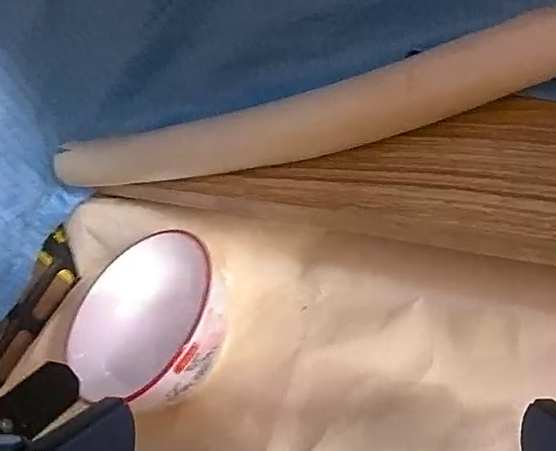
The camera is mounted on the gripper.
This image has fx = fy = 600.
deeper object, the point at (x=114, y=43) vs the point at (x=516, y=146): The point at (x=114, y=43)
deeper object, the point at (x=337, y=423) vs the point at (x=64, y=194): The point at (x=64, y=194)
deeper object, the point at (x=504, y=83) vs the point at (x=288, y=407): The point at (x=288, y=407)
camera range to the point at (x=450, y=210): 15.9 centimetres
Euclidean the point at (x=450, y=210)–the point at (x=337, y=423): 9.4 centimetres
